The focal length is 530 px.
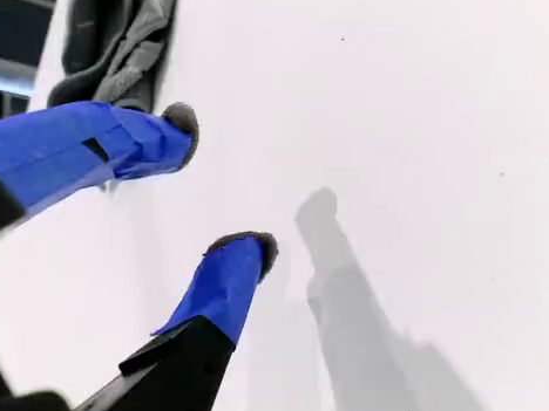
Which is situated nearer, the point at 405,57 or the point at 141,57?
the point at 405,57

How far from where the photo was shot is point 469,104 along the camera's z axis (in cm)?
10.8

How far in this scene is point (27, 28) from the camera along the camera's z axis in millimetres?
2044

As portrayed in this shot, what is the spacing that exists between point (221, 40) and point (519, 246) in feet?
0.504

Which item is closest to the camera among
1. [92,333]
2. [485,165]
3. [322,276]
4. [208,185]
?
[485,165]

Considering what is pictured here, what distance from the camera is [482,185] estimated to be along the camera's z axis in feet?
0.339

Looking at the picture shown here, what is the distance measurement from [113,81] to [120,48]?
0.019 m

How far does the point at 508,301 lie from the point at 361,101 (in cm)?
6.4

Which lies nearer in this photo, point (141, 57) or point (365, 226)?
point (365, 226)

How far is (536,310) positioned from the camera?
0.092 m

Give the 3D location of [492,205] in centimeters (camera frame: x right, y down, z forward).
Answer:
(4.2, 0.0, 10.1)

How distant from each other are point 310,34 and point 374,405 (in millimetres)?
106

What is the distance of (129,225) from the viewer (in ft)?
0.941

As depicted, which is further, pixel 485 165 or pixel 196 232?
pixel 196 232

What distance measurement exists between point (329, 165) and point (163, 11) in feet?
0.517

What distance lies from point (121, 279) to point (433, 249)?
0.213m

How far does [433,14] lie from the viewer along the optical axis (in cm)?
11.9

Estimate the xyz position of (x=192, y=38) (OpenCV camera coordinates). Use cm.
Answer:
(-3.7, -7.6, 23.8)

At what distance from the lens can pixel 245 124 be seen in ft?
0.624

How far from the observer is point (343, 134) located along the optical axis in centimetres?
14.3

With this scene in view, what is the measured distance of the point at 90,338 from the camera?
0.322m

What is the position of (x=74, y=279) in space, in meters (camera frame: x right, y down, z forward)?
(-0.136, 0.050, 0.371)

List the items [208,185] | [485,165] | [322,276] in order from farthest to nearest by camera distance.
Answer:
[208,185] → [322,276] → [485,165]
